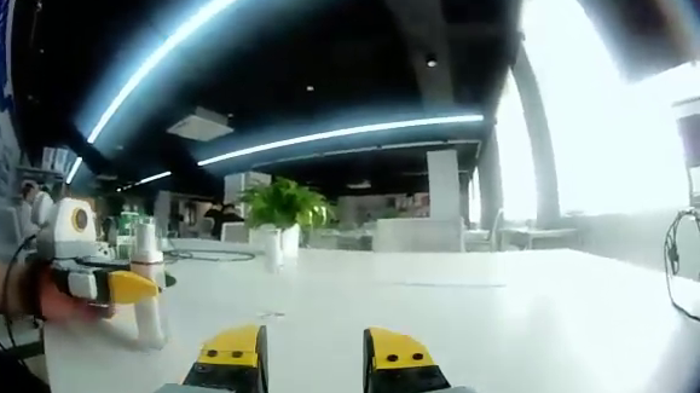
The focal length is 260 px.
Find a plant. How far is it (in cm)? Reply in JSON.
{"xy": [282, 204], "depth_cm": 94.6}
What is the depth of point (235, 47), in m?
2.246
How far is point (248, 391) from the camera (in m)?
0.057
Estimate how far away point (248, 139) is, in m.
4.301
